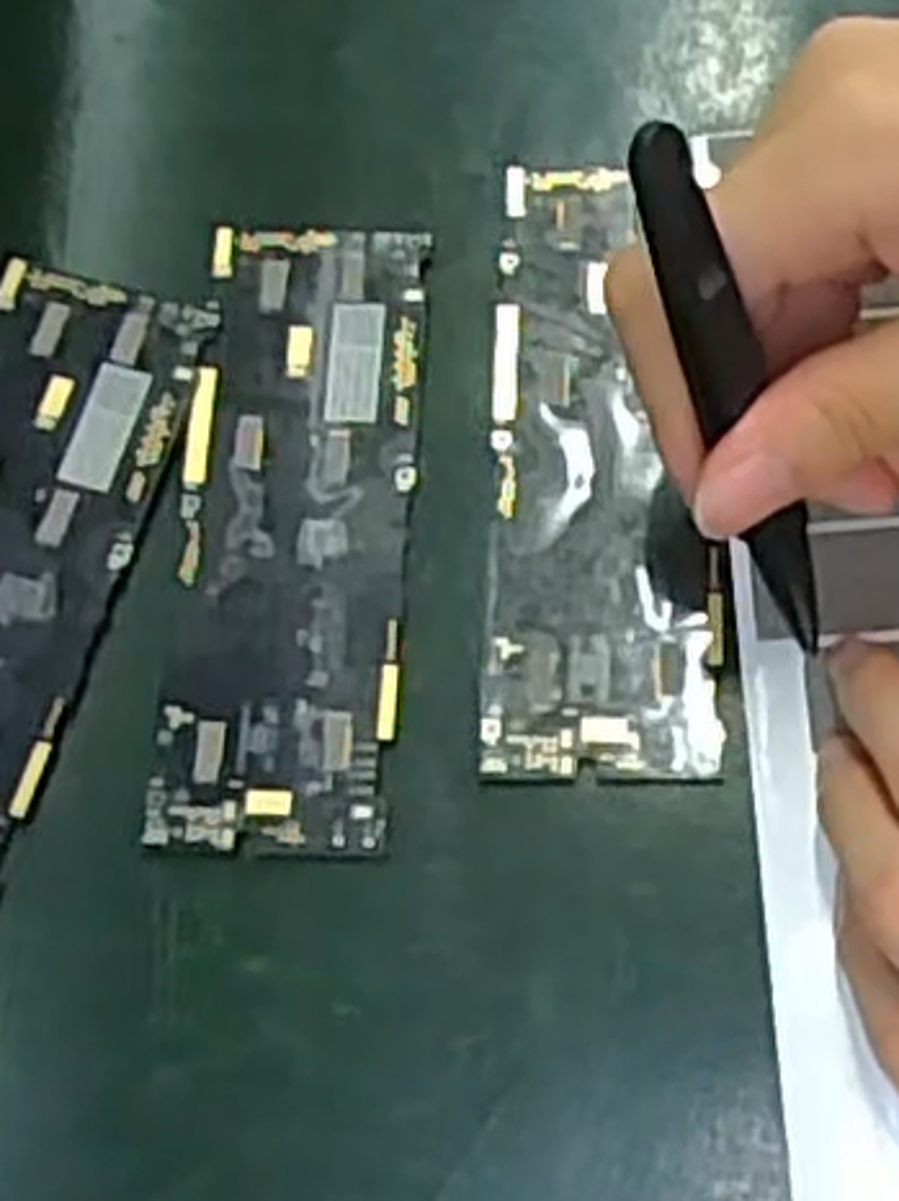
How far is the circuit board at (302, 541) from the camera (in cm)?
31.3
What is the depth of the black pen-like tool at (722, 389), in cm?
26.7
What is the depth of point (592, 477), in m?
0.314
